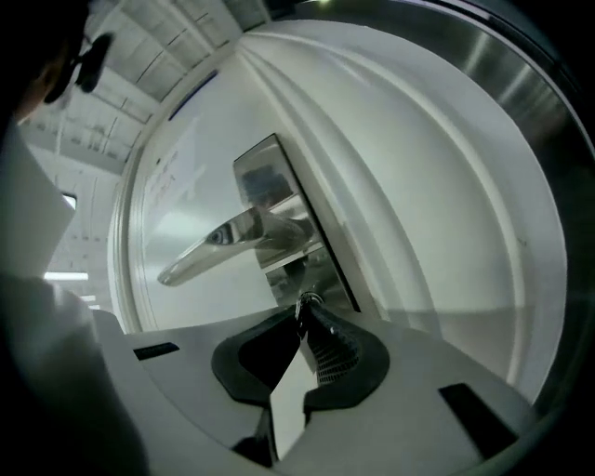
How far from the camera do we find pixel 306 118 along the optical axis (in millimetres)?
112

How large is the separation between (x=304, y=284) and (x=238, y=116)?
0.292 meters

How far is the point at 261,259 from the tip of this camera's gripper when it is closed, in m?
0.051

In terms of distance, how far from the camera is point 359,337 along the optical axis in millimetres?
61

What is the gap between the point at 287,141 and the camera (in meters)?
0.150

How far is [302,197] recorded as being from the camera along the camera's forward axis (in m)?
0.132

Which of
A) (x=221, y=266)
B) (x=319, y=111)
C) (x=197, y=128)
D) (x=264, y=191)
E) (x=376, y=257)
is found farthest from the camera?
(x=197, y=128)

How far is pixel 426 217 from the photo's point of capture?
70 mm

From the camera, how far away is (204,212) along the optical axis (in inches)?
7.48

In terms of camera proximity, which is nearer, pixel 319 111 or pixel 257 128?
pixel 319 111

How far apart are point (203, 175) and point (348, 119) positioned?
0.773ft

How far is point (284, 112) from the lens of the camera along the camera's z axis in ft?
0.411

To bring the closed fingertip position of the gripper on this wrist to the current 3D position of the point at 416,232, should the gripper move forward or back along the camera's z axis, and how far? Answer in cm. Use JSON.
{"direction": "back", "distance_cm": 3.3}

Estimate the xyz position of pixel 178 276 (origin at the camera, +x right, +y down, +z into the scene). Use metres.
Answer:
(-0.118, 0.039, 0.108)

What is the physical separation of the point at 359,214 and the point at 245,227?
75mm

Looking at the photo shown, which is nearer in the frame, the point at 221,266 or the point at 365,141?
the point at 365,141

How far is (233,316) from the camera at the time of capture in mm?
157

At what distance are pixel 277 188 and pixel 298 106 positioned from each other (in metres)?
0.092

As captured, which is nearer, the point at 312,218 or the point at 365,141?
the point at 365,141

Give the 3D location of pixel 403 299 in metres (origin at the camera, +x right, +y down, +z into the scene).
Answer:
(0.068, 0.042, 0.076)

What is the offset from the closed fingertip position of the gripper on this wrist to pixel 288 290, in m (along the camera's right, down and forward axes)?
(-0.004, -0.002, 0.020)

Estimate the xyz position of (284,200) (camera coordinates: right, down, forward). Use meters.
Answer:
(-0.016, -0.036, 0.137)

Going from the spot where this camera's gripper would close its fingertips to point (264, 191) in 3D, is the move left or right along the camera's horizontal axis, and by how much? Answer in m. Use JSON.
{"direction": "left", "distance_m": 0.032}

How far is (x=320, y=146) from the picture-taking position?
0.344 ft

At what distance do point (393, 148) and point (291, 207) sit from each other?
0.320 ft

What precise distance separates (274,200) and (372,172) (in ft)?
0.310

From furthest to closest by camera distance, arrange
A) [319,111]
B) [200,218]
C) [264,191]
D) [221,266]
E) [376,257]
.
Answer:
[200,218] → [221,266] → [264,191] → [319,111] → [376,257]
